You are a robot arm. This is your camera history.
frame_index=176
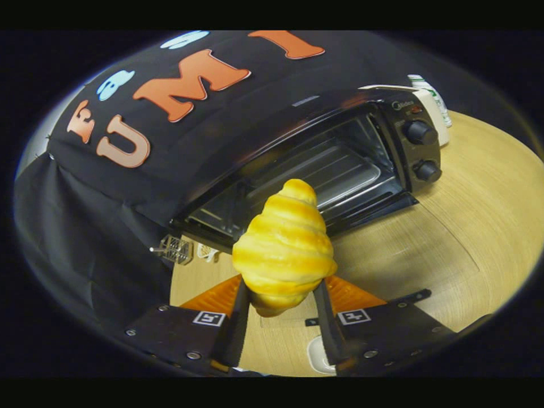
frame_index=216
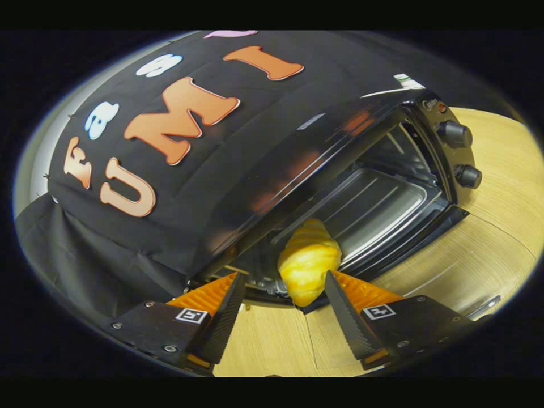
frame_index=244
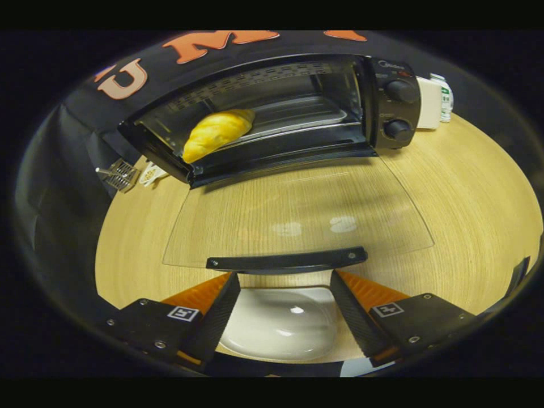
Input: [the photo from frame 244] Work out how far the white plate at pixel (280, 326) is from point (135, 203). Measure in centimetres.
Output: Around 49.1 cm.
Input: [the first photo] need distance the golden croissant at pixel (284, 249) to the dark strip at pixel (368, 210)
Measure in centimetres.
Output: I get 19.6 cm.
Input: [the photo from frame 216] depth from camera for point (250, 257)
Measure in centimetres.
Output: Its depth is about 26.8 cm.
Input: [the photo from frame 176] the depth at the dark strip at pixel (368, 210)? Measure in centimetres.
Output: About 24.8 cm.
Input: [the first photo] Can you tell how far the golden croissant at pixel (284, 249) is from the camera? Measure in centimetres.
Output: The camera is 10.7 cm from the golden croissant at pixel (284, 249).
